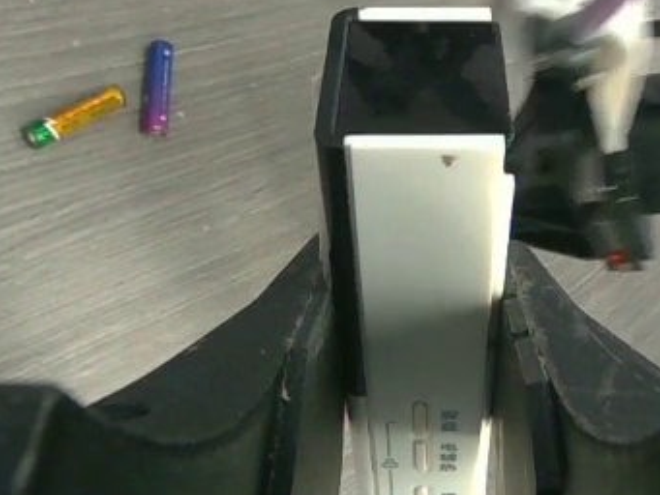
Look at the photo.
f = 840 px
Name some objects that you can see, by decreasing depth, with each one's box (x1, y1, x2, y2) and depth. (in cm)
1. purple and blue battery: [139, 39, 174, 135], 36.2 cm
2. orange and green battery: [21, 85, 126, 149], 32.6 cm

